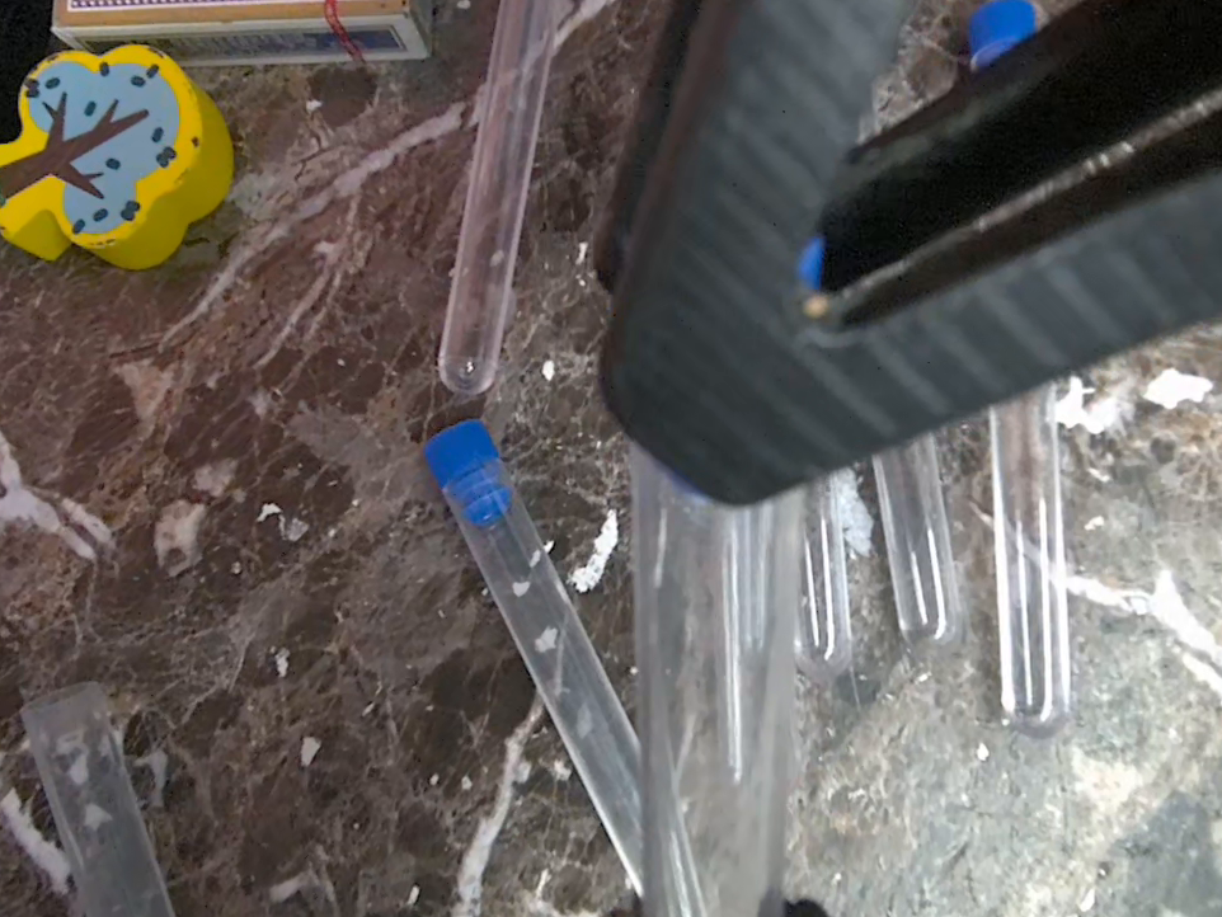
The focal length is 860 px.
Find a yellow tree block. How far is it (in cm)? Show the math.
Position in the image: (109, 173)
Edges: (23, 248), (183, 75)
Apparent size = sqrt((183 - 23)^2 + (248 - 75)^2) = 236 px
True size: about 5.6 cm
Depth = focal length * true size / apparent size = 860 * 5.6 / 236 = 20.4 cm
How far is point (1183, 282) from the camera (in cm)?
5.4
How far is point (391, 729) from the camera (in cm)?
20.0
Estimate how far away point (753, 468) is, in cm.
6.5
